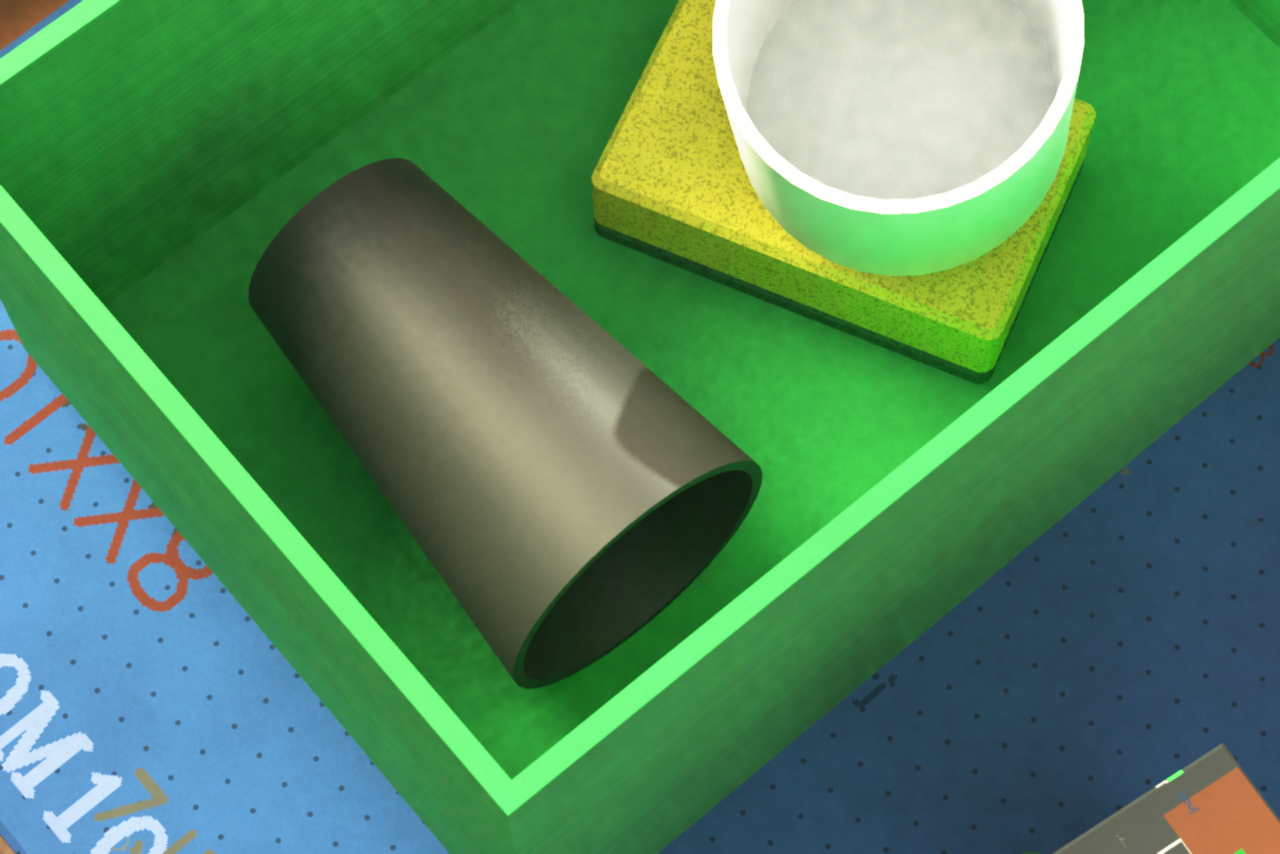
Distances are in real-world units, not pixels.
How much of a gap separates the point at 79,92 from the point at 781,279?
176 mm

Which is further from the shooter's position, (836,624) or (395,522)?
(395,522)

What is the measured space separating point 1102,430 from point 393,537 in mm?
172

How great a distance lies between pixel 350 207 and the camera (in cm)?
70.7

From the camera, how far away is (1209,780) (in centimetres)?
64.1

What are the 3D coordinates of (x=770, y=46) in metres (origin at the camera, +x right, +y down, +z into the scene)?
(0.031, -0.092, 0.742)

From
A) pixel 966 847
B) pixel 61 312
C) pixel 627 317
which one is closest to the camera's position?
pixel 61 312

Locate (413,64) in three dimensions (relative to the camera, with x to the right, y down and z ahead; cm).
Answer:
(-5.8, -9.2, 78.5)

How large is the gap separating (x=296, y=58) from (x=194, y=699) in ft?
0.509

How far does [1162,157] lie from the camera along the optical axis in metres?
0.780

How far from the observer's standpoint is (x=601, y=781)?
627mm

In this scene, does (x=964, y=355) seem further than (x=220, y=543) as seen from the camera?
Yes

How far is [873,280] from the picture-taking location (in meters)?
0.736

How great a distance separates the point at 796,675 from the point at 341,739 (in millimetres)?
118

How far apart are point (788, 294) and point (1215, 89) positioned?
12.7cm

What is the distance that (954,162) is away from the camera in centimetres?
73.4

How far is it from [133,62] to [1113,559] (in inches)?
10.21

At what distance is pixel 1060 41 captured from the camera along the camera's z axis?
2.291ft

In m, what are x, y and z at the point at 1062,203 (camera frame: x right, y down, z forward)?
(0.104, -0.055, 0.760)

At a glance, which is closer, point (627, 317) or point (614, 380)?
point (614, 380)

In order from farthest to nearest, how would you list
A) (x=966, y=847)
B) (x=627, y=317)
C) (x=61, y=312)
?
(x=627, y=317), (x=966, y=847), (x=61, y=312)

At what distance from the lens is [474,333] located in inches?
27.14

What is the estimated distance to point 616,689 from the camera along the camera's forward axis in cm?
72.8
